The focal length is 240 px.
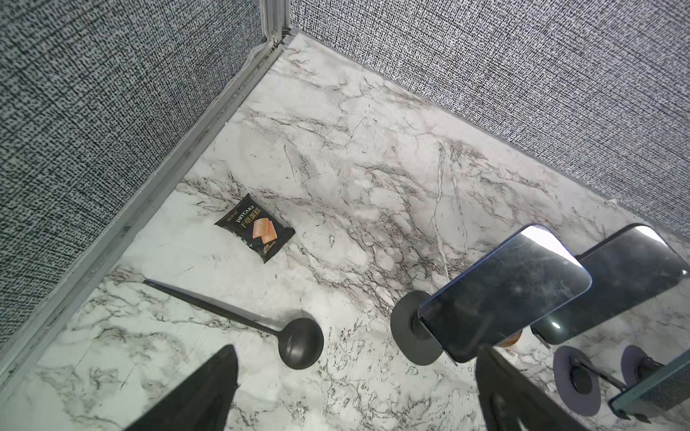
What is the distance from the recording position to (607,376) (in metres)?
0.350

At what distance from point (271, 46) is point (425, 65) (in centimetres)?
28.7

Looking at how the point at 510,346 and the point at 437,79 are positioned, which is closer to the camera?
the point at 510,346

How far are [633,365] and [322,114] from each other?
24.70 inches

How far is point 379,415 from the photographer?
26.9cm

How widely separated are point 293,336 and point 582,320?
0.315 m

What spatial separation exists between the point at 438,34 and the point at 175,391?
53.3 centimetres

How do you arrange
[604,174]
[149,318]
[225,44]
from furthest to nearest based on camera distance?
[604,174] → [225,44] → [149,318]

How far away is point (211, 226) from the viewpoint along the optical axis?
0.954 feet

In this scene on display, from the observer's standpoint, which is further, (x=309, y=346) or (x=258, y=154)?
(x=258, y=154)

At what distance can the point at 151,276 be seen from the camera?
0.845ft

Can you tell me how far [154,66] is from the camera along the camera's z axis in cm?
29.3

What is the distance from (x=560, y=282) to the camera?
8.27 inches

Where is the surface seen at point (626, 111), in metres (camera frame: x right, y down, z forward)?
(0.481, -0.180, 0.422)

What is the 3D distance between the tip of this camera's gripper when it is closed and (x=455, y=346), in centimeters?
19.6

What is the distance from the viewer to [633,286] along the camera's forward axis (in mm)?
243

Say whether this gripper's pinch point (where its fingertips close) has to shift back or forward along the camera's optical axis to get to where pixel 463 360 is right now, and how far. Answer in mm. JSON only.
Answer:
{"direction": "forward", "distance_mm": 149}

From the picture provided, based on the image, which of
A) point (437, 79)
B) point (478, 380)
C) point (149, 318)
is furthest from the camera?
point (437, 79)

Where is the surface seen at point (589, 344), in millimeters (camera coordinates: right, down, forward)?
(371, 182, 377)

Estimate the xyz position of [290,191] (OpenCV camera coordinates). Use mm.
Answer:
(-85, -36, 334)

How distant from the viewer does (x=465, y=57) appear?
1.418 ft

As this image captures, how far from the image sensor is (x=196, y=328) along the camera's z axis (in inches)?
9.94

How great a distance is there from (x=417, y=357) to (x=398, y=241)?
0.141 meters

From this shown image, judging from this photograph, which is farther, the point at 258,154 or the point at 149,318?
the point at 258,154

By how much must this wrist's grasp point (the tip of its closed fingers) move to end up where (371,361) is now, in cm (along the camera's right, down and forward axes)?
(2.2, 10.7, 19.1)

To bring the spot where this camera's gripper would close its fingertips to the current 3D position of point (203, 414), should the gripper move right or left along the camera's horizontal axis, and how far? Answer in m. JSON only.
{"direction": "left", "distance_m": 0.047}

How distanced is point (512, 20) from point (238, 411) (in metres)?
0.609
